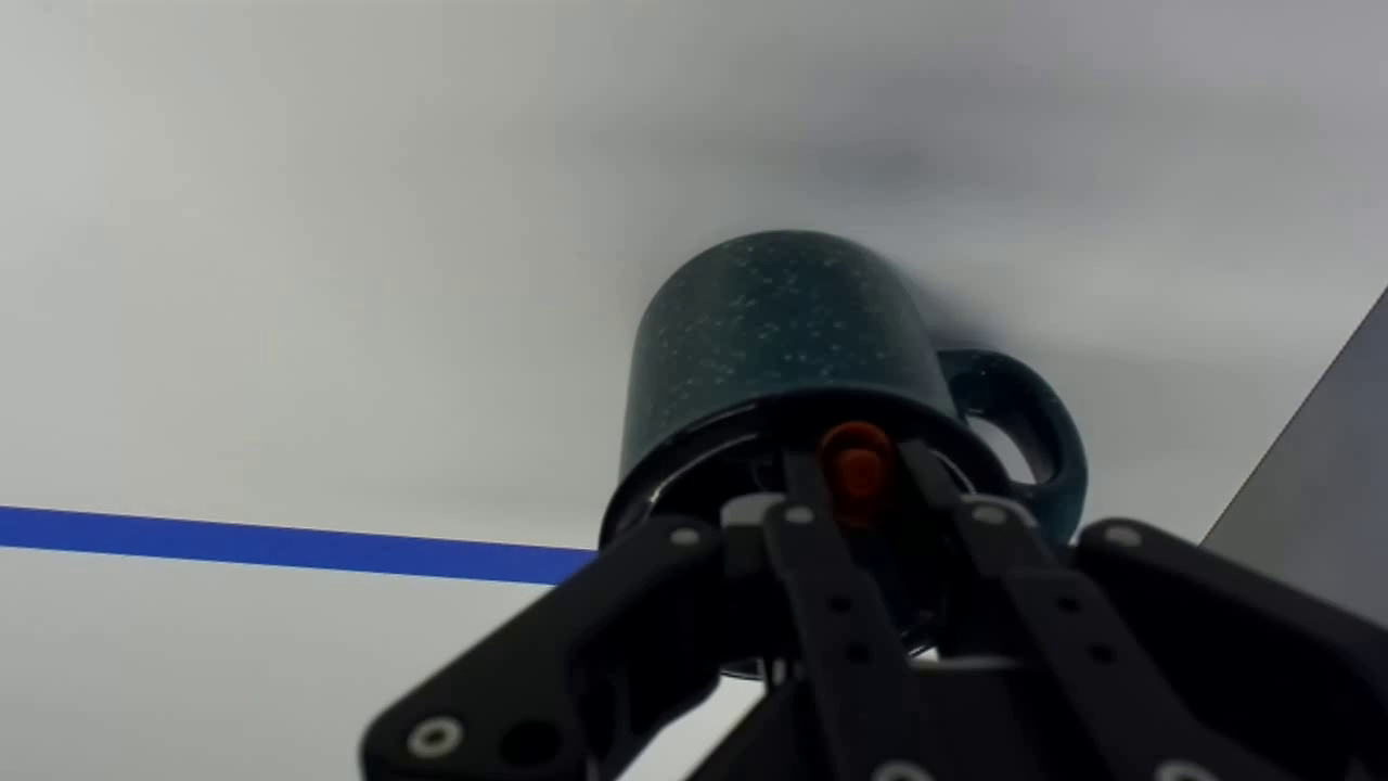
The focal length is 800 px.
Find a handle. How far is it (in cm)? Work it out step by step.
Pixel: (1000, 392)
Opposite edges: (972, 348), (1080, 512)
Size in the image = sqrt((1080 - 972)**2 + (512 - 348)**2) = 196 px
Real size ~ 6.1 cm
Distance = focal length * real size / size in the image = 800 * 6.1 / 196 = 24.9 cm
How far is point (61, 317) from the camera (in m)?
0.258
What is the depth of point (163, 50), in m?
0.209
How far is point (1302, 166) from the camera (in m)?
0.233
